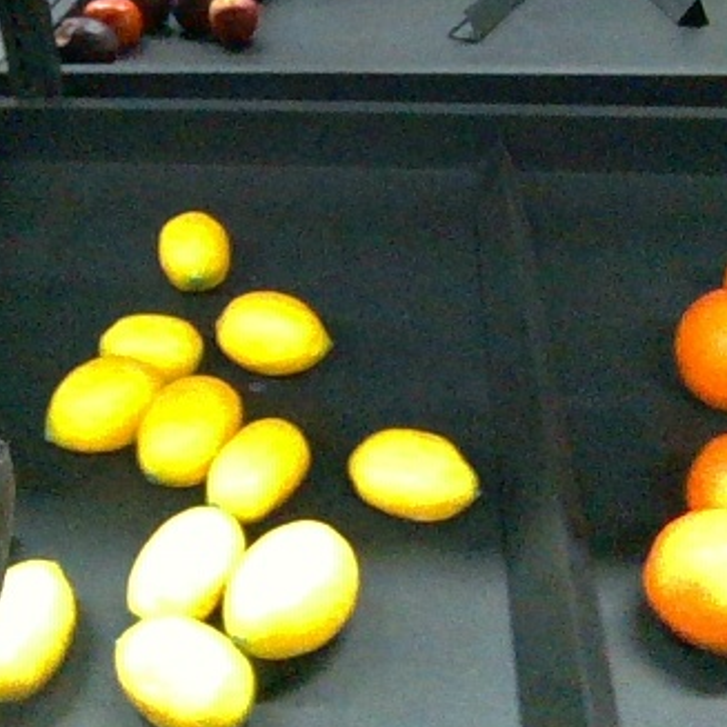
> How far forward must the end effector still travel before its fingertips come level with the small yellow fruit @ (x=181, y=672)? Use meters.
Approximately 0.209 meters.
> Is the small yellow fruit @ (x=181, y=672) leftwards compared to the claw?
Yep.
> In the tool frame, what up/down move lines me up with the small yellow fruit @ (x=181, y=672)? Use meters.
Down: 0.326 meters.
